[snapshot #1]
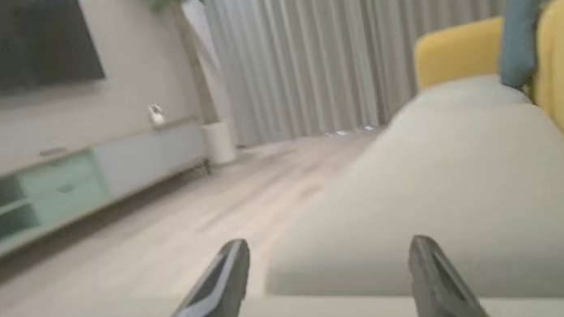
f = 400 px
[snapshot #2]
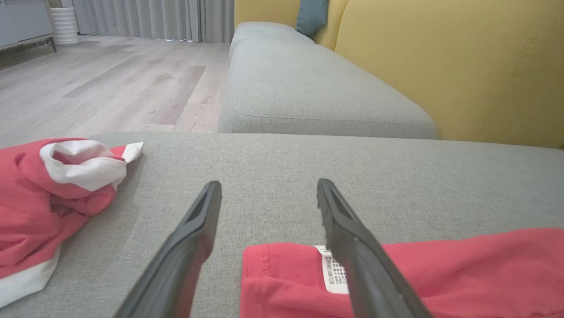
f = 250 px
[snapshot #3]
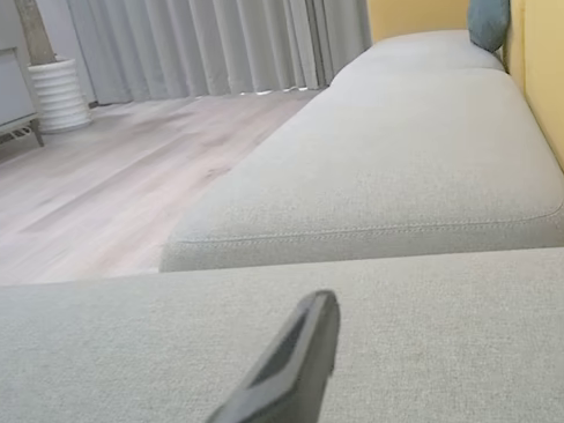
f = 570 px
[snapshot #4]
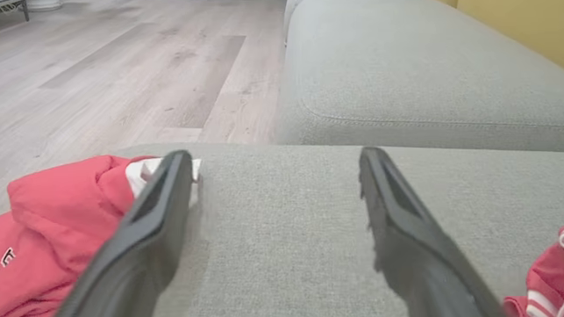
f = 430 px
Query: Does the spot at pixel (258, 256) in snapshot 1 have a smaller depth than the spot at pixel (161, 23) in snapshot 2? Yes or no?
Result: yes
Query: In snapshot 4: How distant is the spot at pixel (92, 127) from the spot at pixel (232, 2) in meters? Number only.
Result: 2.32
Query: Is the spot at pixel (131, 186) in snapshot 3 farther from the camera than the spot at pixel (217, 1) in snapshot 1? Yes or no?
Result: no
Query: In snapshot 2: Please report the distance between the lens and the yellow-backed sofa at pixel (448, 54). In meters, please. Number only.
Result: 0.68
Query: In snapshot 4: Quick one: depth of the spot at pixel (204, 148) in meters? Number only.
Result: 0.49
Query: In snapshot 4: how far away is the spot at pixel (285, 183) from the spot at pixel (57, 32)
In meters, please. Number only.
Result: 2.53
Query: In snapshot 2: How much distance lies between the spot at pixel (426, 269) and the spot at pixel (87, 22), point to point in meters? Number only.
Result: 4.27
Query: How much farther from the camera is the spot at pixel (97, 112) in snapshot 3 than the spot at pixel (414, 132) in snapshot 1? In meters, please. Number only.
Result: 2.95
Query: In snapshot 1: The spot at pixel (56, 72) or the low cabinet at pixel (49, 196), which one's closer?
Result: low cabinet at pixel (49, 196)
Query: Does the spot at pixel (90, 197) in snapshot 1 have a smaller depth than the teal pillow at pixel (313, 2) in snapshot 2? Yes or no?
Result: no
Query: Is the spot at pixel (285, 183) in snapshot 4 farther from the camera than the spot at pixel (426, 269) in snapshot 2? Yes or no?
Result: yes
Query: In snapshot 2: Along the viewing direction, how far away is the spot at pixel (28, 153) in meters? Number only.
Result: 0.16
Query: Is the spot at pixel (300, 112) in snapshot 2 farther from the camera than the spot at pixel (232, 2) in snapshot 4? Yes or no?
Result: no
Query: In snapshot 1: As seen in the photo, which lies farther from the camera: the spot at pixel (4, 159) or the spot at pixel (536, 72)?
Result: spot at pixel (4, 159)
